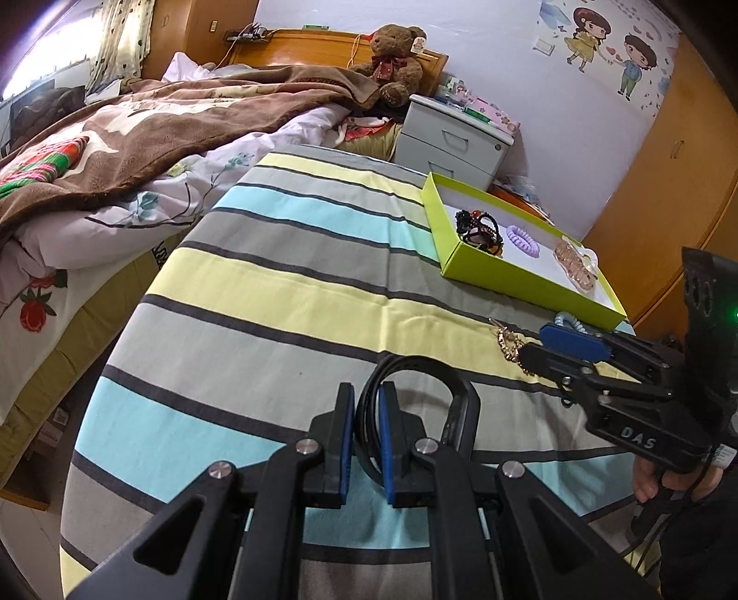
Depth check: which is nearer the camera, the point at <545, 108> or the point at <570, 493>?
The point at <570, 493>.
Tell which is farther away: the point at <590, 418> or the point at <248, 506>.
The point at <590, 418>.
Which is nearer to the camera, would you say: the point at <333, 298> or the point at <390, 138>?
The point at <333, 298>.
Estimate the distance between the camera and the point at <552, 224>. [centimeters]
~104.5 cm.
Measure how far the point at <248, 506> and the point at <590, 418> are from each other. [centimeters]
~15.0 cm.
